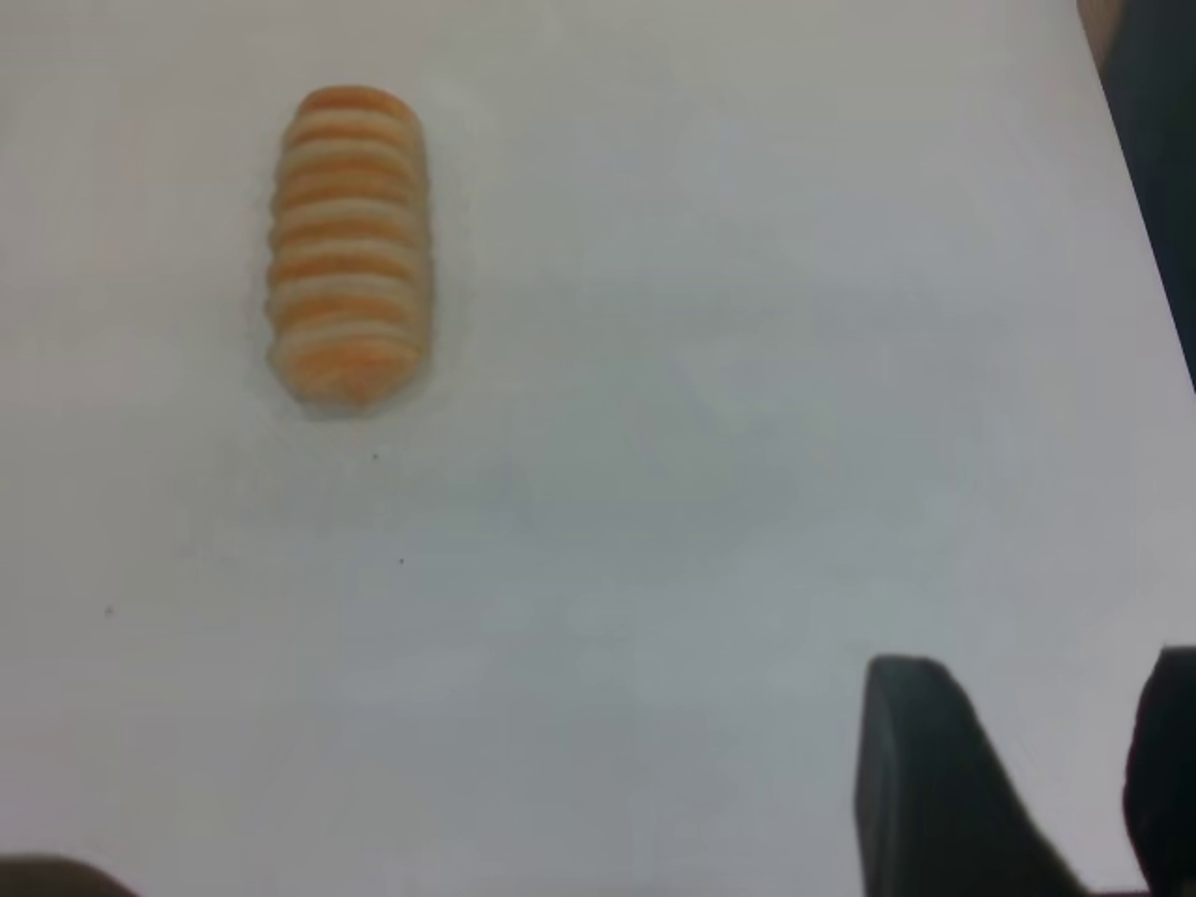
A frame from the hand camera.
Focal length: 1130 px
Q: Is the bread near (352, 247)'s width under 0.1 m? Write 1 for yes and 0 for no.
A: 1
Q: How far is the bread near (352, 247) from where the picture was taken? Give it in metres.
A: 0.442 m or so.
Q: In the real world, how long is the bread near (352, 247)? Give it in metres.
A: About 0.140 m.
